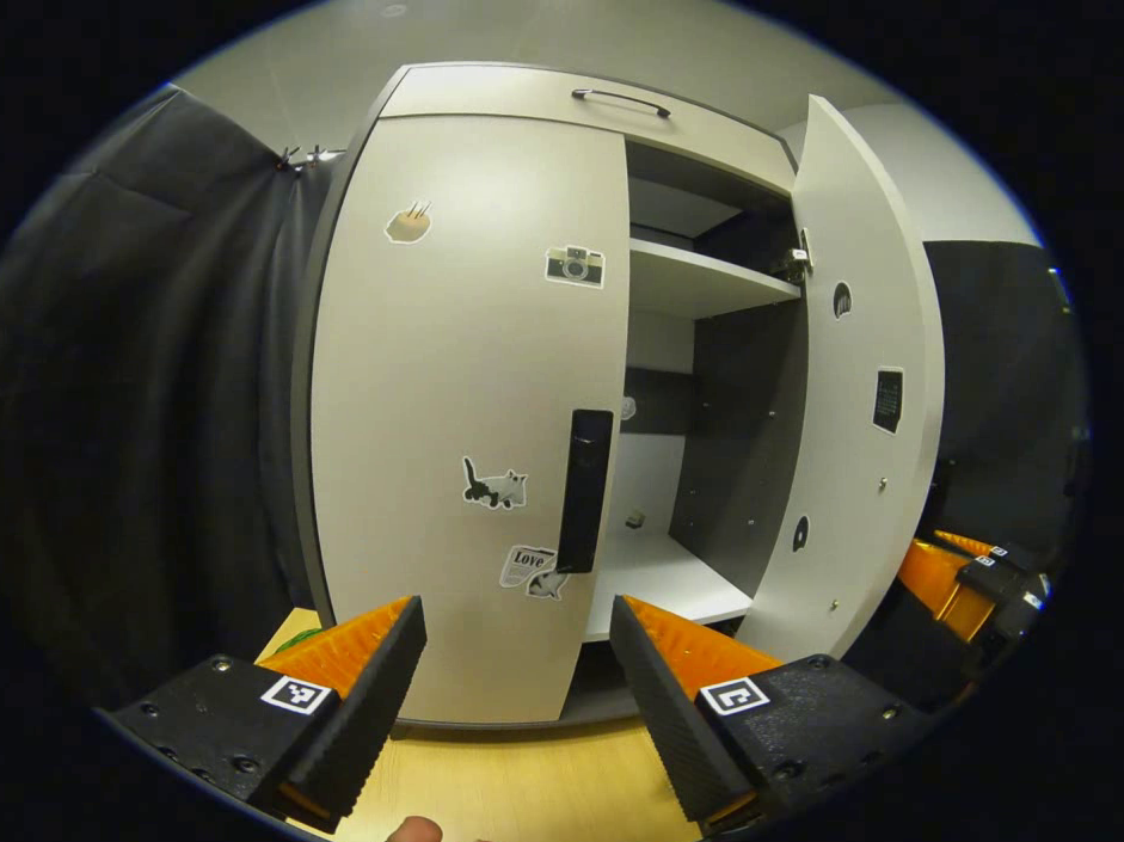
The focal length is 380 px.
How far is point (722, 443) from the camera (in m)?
0.493
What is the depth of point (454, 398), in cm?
28.3
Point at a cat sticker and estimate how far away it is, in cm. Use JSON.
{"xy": [497, 491], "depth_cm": 30.0}
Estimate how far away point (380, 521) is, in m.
0.292
